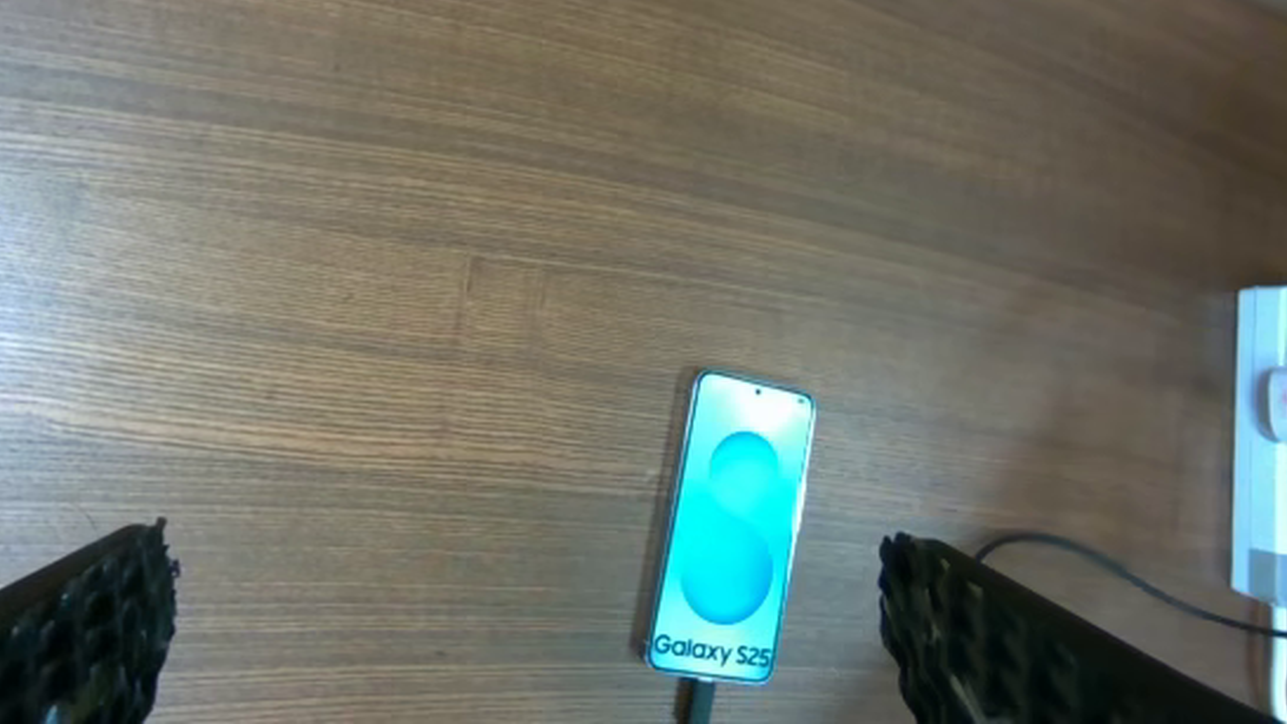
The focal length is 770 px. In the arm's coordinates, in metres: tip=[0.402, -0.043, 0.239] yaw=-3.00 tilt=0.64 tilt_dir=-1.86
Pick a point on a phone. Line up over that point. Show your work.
Phone: at (748, 428)
Spot straight below the gripper: (369, 441)
Offset right in the picture ≈ 0.188 m
Offset up in the picture ≈ 0.006 m
Picture right, in the arm's axes = (cos(yaw), sin(yaw)) = (cos(-3.00), sin(-3.00)) = (-0.990, -0.141)
Picture up, in the arm's axes = (-sin(yaw), cos(yaw)) = (0.141, -0.990)
Move = offset right × picture right + offset up × picture up = 0.188 × (-0.990, -0.141) + 0.006 × (0.141, -0.990) = (-0.185, -0.032) m
New position = tip + move = (0.402, -0.043) + (-0.185, -0.032) = (0.217, -0.075) m
Length of the move = √((-0.185)² + (-0.032)²) = 0.188 m
Already lined up (within 0.02 m)? 0.188 ≥ 0.02, so no
